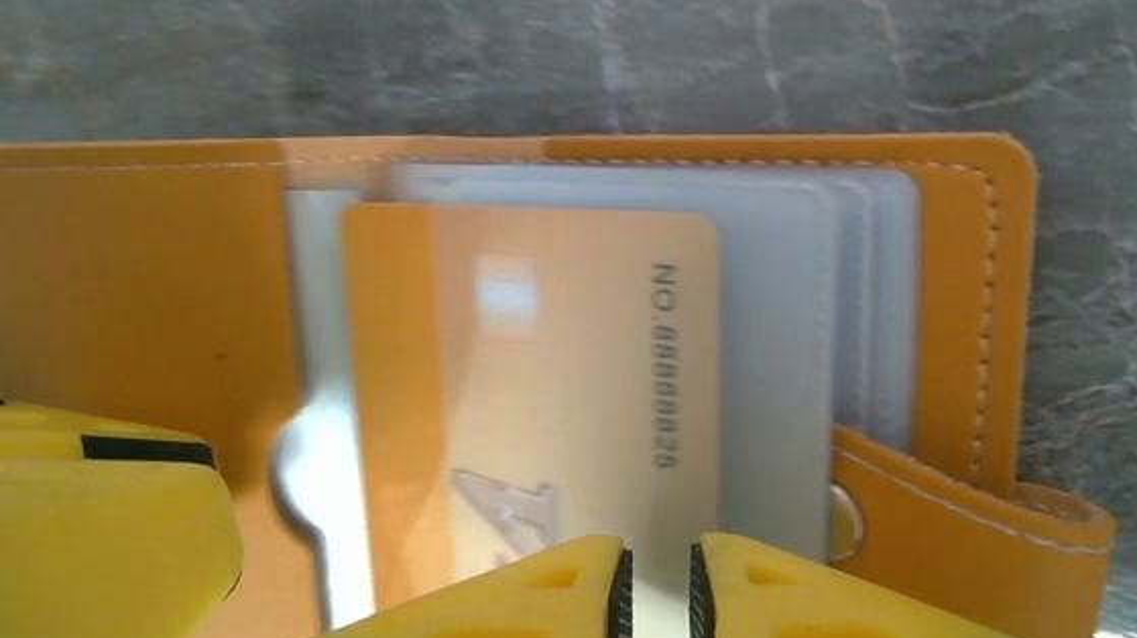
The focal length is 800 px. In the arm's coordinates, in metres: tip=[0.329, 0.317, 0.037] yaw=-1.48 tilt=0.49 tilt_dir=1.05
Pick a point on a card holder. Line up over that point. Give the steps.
Card holder: at (147, 297)
Going straight down, the gripper lands at: (674, 553)
Gap right in the picture ≈ -0.087 m
Gap up in the picture ≈ 0.025 m
Picture right, in the arm's axes = (cos(yaw), sin(yaw)) = (cos(-1.48), sin(-1.48)) = (0.091, -0.996)
Picture up, in the arm's axes = (-sin(yaw), cos(yaw)) = (0.996, 0.091)
Move = gap right × picture right + gap up × picture up = -0.087 × (0.091, -0.996) + 0.025 × (0.996, 0.091) = (0.017, 0.089) m
New position = tip + move = (0.329, 0.317) + (0.017, 0.089) = (0.346, 0.406) m
Length of the move = √(0.017² + 0.089²) = 0.091 m
Lined up already (within 0.02 m)? 0.091 ≥ 0.02, so no
